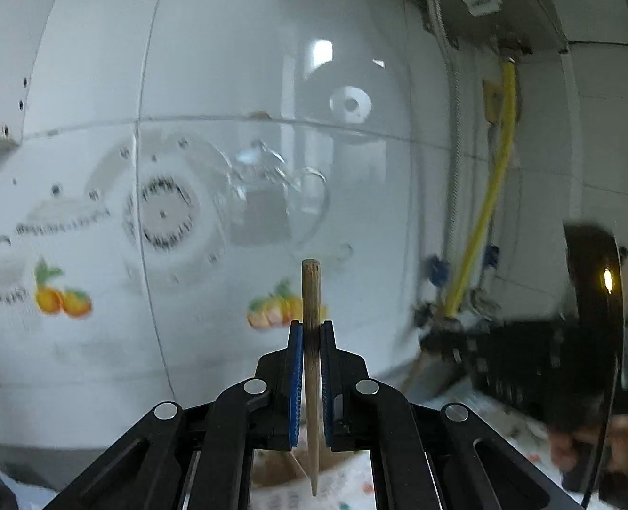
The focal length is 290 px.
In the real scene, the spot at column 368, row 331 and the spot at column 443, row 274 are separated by 0.139m, point to point.
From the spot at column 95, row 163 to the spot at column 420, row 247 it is 0.416m.
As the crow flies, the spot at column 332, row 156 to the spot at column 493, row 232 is 0.342m.
